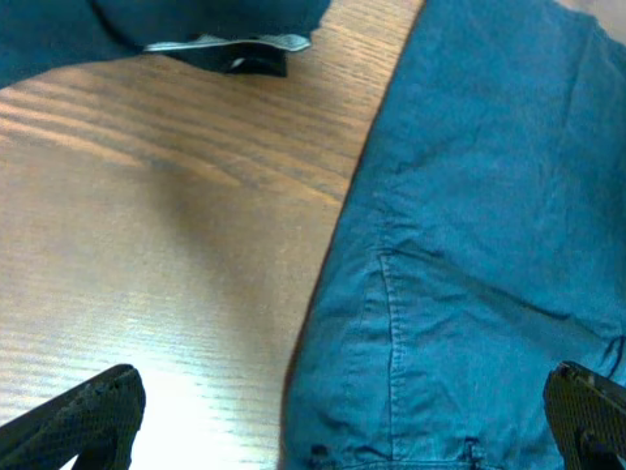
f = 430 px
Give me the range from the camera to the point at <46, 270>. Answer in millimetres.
264 millimetres
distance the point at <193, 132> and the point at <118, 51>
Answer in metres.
0.071 metres
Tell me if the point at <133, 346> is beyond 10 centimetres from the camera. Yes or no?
Yes
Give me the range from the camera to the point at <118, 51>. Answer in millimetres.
233 millimetres
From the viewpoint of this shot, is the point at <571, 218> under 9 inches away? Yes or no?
No
